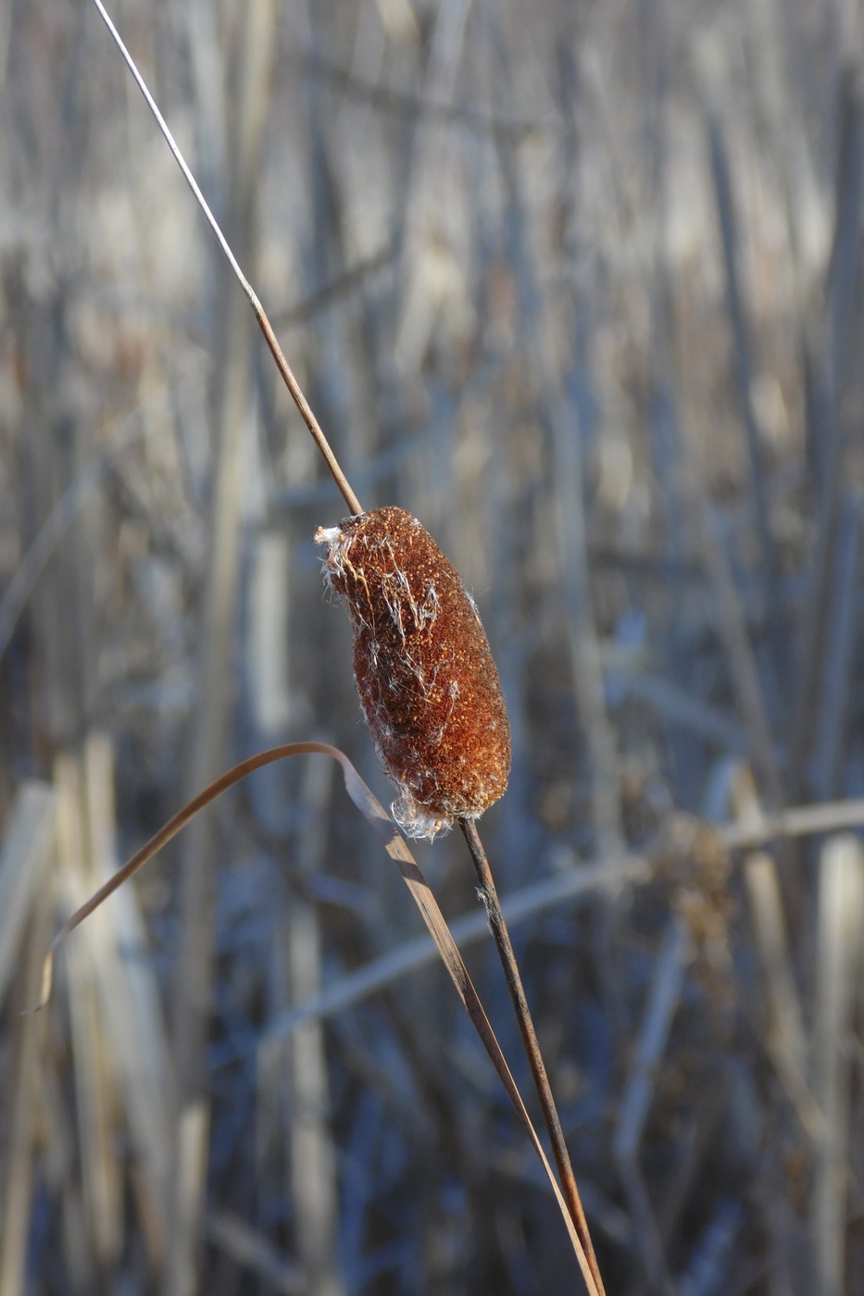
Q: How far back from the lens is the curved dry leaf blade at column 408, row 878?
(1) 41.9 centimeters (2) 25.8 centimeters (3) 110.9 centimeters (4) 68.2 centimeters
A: 1
